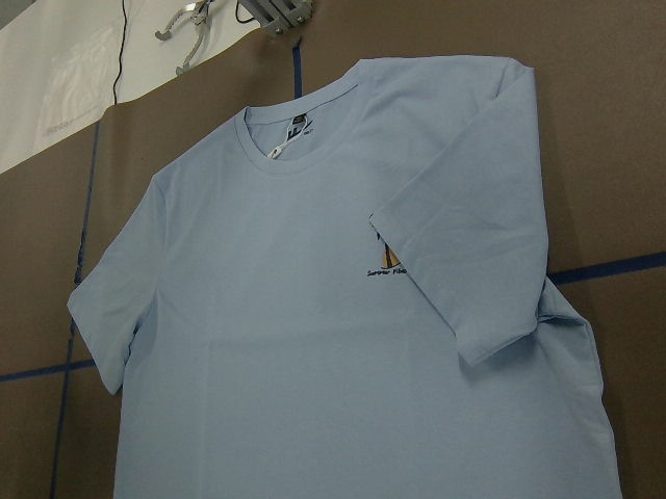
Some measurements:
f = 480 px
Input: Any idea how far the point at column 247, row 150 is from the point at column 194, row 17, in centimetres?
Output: It's about 45.5 cm.
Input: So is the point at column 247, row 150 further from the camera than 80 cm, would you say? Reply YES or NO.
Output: NO
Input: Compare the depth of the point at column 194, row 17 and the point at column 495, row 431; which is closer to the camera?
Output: That would be the point at column 495, row 431.
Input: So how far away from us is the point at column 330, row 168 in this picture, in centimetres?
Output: Its depth is about 51.6 cm.
